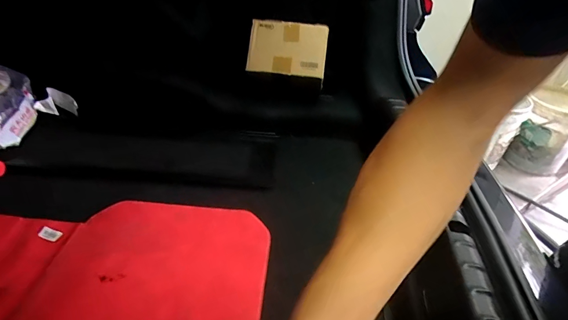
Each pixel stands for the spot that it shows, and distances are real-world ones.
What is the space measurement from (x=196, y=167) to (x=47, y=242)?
32.9cm

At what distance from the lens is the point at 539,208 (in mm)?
1652

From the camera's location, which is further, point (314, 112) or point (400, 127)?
point (314, 112)

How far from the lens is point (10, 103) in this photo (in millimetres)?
782

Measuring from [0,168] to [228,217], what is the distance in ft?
1.55

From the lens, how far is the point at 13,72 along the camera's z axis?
0.84 meters

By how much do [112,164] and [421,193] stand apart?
0.72 m

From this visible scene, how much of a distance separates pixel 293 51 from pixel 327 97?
0.16m

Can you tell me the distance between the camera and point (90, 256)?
57.3cm

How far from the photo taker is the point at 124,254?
0.58 m

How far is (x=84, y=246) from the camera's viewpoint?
1.934ft

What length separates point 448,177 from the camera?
271mm

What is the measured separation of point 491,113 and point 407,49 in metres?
0.67

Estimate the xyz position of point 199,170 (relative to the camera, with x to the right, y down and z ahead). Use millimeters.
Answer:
(-200, 25, 830)

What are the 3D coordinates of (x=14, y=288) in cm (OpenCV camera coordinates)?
(-39.8, 18.9, 52.0)

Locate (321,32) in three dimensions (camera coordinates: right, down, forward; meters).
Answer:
(0.096, -0.322, 0.889)

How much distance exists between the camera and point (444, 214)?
0.28 metres

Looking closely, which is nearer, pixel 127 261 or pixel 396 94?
pixel 127 261

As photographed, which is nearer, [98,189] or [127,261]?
[127,261]

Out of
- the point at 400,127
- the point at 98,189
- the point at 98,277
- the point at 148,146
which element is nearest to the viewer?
the point at 400,127

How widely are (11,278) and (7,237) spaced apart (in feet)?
0.32

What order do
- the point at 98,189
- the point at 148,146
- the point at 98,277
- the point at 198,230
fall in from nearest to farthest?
the point at 98,277, the point at 198,230, the point at 98,189, the point at 148,146

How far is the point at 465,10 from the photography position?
5.569 feet
